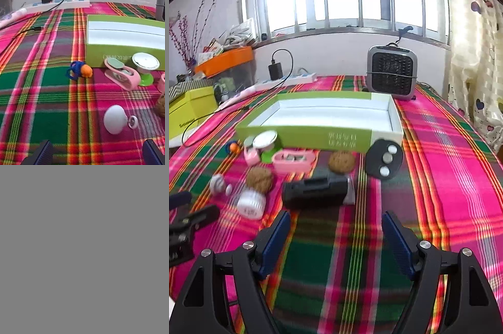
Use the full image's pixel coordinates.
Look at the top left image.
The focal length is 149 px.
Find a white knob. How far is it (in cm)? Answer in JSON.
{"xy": [115, 118], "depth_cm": 12.4}
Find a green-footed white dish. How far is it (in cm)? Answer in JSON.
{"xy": [145, 67], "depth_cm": 15.9}
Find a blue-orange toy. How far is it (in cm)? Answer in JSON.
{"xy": [79, 70], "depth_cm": 17.4}
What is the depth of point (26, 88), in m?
0.173
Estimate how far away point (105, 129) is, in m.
0.141
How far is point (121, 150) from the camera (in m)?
0.127
